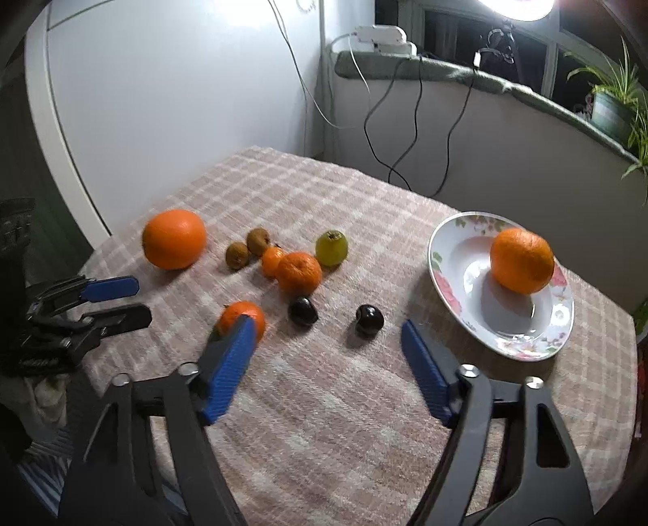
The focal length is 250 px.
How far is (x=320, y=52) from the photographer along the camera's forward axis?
0.51 meters

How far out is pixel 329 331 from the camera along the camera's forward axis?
19.8cm

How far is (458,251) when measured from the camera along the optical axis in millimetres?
234

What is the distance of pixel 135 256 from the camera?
261 mm

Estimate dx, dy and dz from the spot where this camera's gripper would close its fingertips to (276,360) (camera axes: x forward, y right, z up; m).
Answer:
(0.049, -0.039, -0.045)

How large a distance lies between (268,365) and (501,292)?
23.0 cm

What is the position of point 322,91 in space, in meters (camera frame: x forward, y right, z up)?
(0.589, -0.008, 0.456)

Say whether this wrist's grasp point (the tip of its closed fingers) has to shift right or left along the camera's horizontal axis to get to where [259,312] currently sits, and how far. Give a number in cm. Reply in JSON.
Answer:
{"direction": "left", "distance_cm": 5.1}

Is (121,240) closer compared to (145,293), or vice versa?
(145,293)

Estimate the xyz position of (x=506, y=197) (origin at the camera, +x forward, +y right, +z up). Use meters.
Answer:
(0.472, 0.431, 0.138)

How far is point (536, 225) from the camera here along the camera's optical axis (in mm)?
449

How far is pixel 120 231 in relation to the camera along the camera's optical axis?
0.32 metres

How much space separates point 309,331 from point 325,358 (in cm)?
2.8

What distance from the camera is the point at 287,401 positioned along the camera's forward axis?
0.508 ft

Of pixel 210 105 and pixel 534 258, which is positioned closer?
pixel 534 258

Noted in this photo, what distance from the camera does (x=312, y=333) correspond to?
19.6 cm

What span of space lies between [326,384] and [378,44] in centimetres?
70.4

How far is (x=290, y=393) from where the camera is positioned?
160mm

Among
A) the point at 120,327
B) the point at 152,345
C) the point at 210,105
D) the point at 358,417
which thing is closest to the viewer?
the point at 120,327

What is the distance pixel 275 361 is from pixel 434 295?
0.506 feet

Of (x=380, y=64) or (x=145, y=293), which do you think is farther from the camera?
(x=380, y=64)

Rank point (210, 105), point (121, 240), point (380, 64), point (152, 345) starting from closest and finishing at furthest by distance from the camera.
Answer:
point (152, 345) → point (121, 240) → point (210, 105) → point (380, 64)

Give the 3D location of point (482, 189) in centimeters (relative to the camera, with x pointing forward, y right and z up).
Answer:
(50.6, 38.1, 15.9)

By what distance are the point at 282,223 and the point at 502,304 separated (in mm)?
261

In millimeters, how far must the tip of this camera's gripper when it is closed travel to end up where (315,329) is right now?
75

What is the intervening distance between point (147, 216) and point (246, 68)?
349mm

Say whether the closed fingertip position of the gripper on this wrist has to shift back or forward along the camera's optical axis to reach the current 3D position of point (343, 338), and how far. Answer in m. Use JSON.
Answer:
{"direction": "forward", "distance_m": 0.064}
